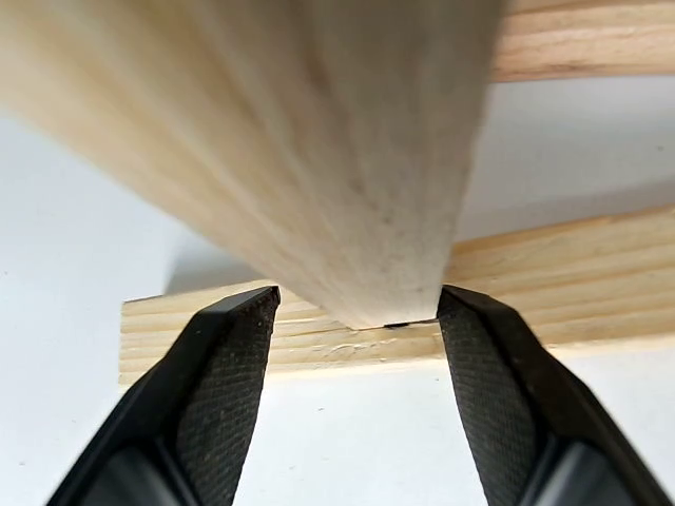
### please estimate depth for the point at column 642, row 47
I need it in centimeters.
10.9 centimeters

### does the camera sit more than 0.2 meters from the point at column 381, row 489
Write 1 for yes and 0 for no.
0

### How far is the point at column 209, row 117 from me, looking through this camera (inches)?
1.5 inches

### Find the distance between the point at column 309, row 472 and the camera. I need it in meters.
0.107 meters

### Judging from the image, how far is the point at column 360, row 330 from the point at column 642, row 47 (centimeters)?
14.1 centimeters

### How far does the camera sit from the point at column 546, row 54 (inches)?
4.7 inches

